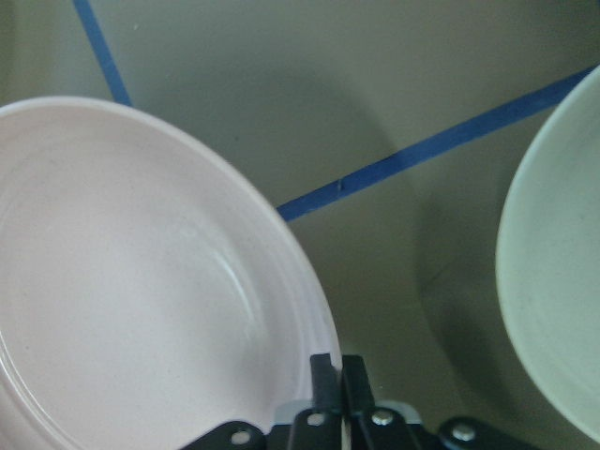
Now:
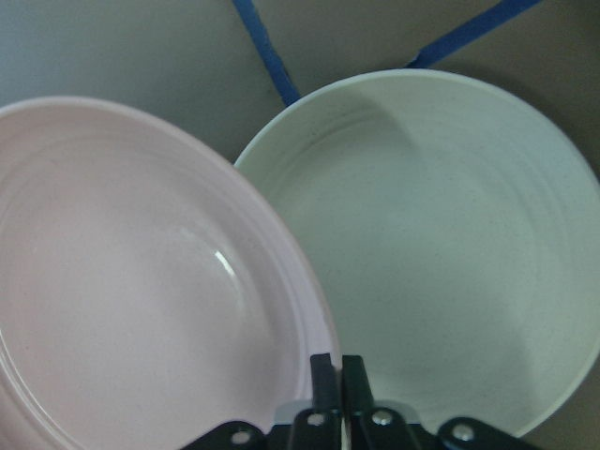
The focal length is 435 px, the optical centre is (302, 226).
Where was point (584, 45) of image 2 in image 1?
out of view
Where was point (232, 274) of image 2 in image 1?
moved
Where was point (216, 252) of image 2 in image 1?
moved
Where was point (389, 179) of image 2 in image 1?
out of view
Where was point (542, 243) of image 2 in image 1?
out of view
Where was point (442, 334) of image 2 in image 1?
out of view
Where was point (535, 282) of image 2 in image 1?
out of view
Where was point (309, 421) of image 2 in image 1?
on the gripper
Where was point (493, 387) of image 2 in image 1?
out of view
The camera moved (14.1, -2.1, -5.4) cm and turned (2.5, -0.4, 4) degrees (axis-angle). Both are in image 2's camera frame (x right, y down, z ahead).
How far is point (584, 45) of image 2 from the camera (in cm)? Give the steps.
Match in image 1: out of view, so can't triangulate
Depth by eye ≈ 20.8 cm
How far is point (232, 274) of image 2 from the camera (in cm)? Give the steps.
Match in image 1: it moved, so can't triangulate
Depth by eye ≈ 16.6 cm
